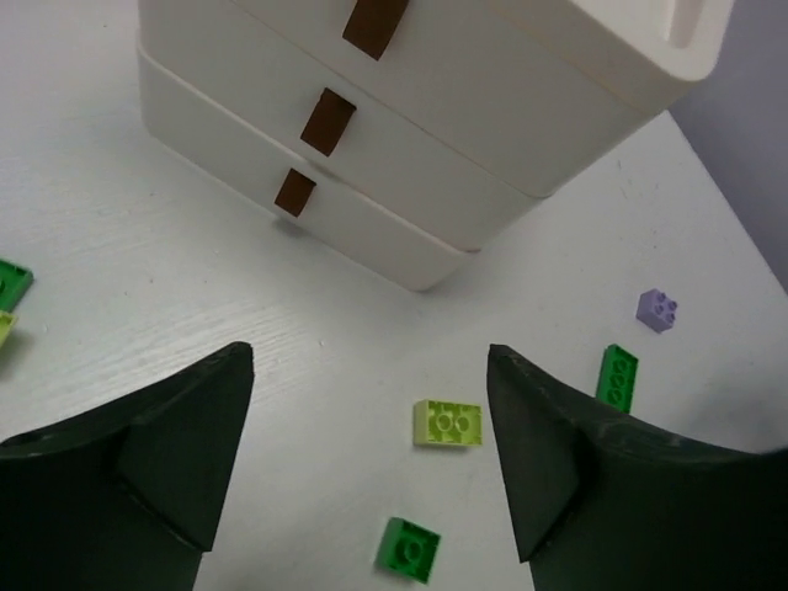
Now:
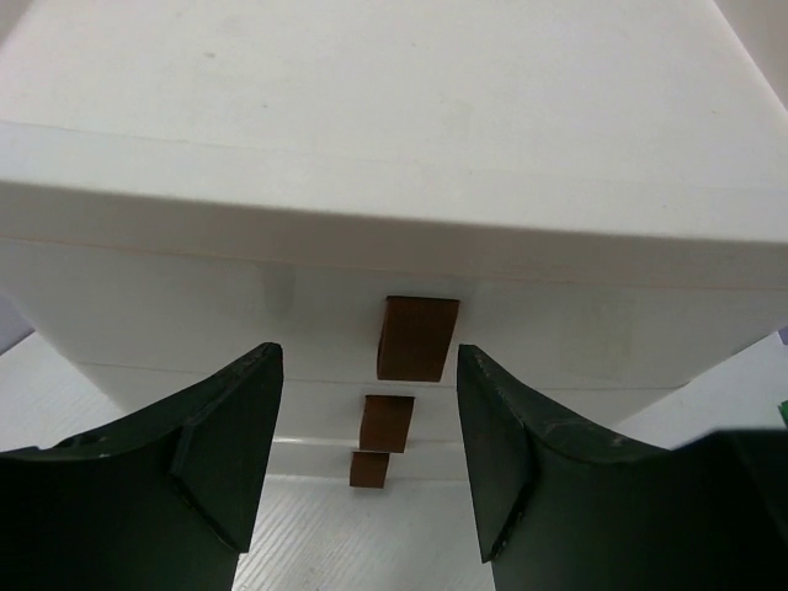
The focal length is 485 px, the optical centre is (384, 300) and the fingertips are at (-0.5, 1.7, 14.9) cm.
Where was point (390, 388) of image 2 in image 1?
[344, 86]
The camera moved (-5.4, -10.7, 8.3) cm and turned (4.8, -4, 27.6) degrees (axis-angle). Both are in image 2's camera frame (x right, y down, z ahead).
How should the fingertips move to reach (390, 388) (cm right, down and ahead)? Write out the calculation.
Same point in image 1: (344, 86)
Lens distortion: small
Without the rotation = (344, 86) rotated by (-4.8, 4, -27.6) degrees = (296, 166)
Disparity in y = 166 - 388 = -222 px
Pixels from centre = 166 - 300 = -134 px
Depth = (focal length × move down - pixels from centre × move ahead) / disparity = (485 × (-10.7) - (-134) × 8.3) / (-222) = (-5189.5 - (-1112.2)) / (-222) = -4077.3 / (-222) = 18.4 cm
Right of the camera = (x - centre x) × depth / focal length = (390 - 384) × 18.4 / 485 = 0.2 cm
Down from the camera = (y - centre y) × depth / focal length = (388 - 300) × 18.4 / 485 = 3.3 cm
From the fingertips = (right, down, depth) - fingertips = (0.2, 3.3, 18.4) - (-0.5, 1.7, 14.9) = (0.7, 1.6, 3.5) cm
Between the fingers? no
